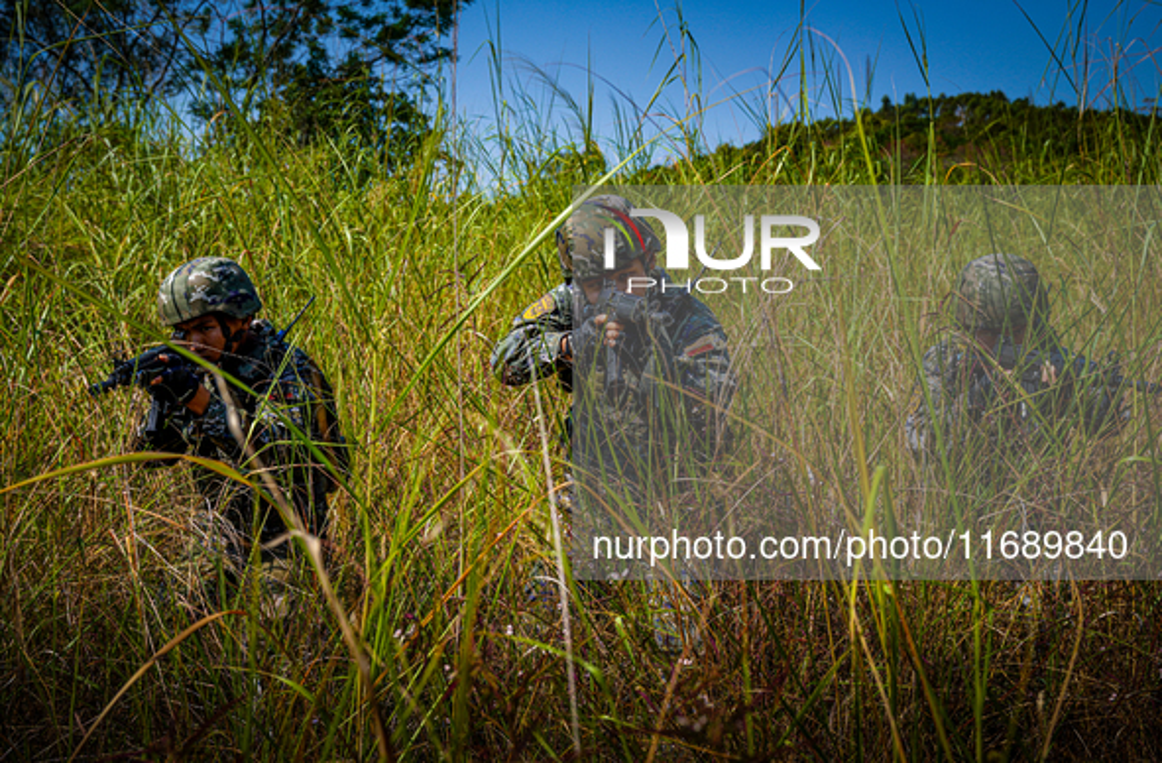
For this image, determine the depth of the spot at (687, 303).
The distance from the camera to the spot at (687, 303) is 2.11 meters.

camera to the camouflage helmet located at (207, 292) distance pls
The depth at the camouflage helmet located at (207, 292) is 2.06 meters.

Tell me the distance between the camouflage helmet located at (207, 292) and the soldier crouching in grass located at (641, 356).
The segment joining the camouflage helmet located at (207, 292) and the soldier crouching in grass located at (641, 356) has a length of 1.19 meters.

